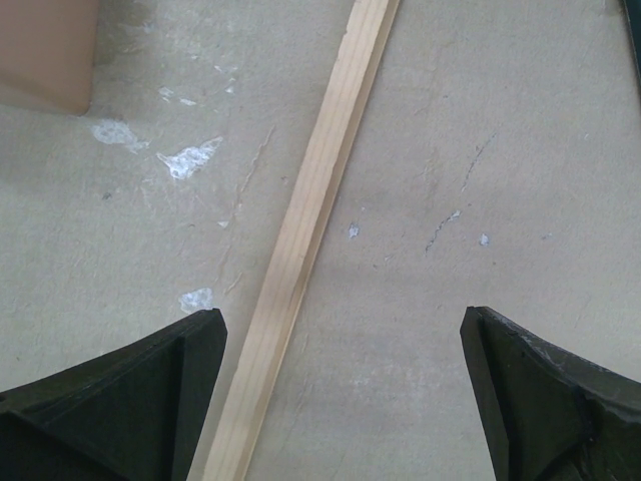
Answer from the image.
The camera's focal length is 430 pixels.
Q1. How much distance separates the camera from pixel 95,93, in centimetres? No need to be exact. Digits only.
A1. 21

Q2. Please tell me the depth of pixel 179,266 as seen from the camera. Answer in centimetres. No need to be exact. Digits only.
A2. 22

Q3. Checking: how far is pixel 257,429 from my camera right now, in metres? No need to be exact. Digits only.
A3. 0.23

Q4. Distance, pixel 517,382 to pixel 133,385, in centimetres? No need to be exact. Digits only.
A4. 9

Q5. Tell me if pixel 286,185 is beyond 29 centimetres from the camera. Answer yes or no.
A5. No

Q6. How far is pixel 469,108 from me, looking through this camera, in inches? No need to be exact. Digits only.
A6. 9

